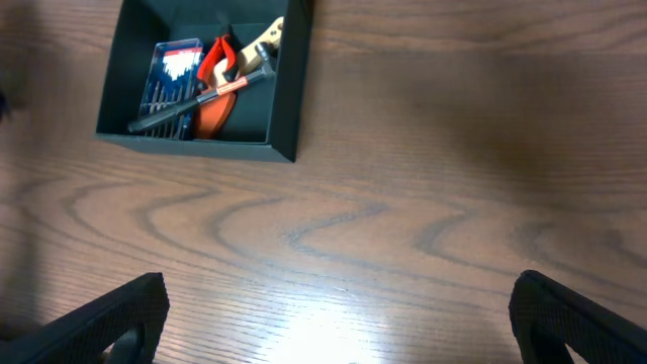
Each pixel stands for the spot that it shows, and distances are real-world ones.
A straight line from the point at <563, 267> to the point at <424, 154> would be 17 centimetres long.
A straight line from the point at <617, 278> to the point at <173, 31> would be 56 centimetres long.
A straight line from the point at <150, 261> to the point at <141, 202> would be 7 centimetres long.
Measured from the camera, the point at <277, 158> is 34 centimetres away.
Measured from the camera, the point at <141, 202> is 40 centimetres away.
The distance from the camera to the point at <617, 278> comes out to 30 centimetres.
